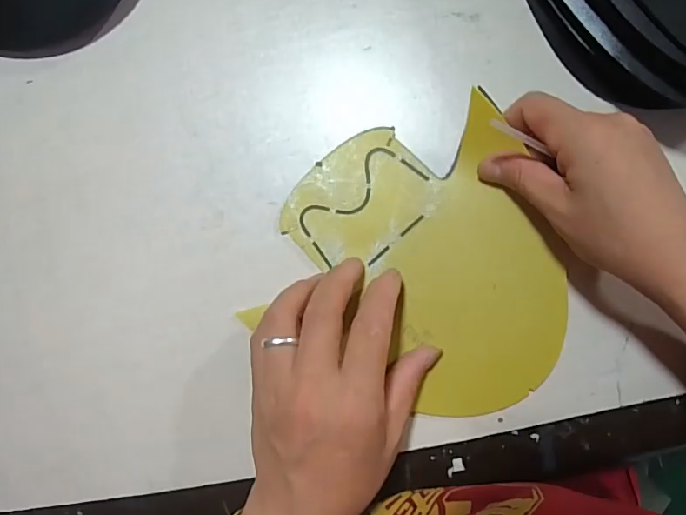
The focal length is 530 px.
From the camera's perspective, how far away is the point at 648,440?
11.58 inches

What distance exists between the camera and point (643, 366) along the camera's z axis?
291mm

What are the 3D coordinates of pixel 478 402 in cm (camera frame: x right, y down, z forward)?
(8.2, 8.5, 30.4)

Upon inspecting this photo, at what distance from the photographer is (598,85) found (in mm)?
297

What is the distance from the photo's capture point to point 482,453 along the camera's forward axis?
0.311m

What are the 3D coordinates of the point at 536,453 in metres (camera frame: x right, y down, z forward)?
(0.124, 0.119, 0.305)

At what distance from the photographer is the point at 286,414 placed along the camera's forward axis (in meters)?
0.256

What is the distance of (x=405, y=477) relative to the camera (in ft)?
1.035

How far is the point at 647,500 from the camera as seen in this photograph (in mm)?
388

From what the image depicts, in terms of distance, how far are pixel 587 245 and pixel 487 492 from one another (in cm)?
13.9

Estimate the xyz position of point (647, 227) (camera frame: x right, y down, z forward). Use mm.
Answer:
(140, -21, 220)

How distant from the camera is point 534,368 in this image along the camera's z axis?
29.9 centimetres

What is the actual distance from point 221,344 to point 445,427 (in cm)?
14.9

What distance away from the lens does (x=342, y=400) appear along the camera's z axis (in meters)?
0.250
